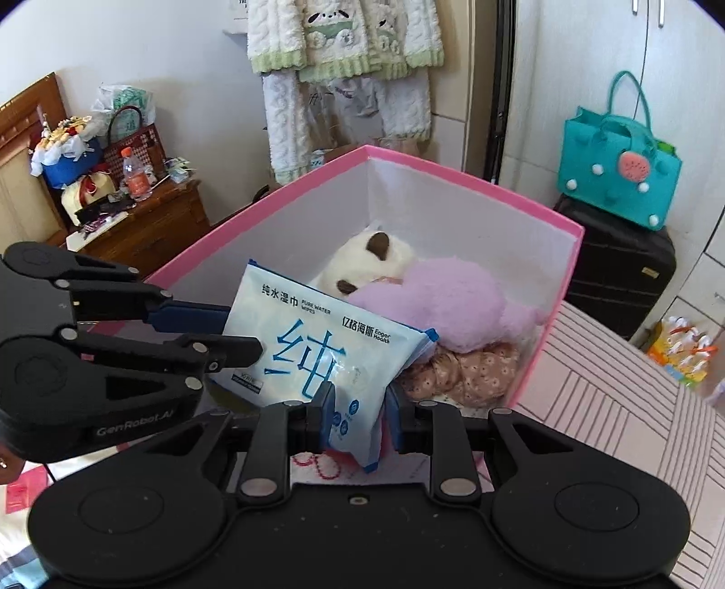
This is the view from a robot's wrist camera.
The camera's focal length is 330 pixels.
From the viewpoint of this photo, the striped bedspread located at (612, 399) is nine inches away.
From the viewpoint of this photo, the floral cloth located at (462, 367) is eight inches away.
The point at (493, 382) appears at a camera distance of eight inches.
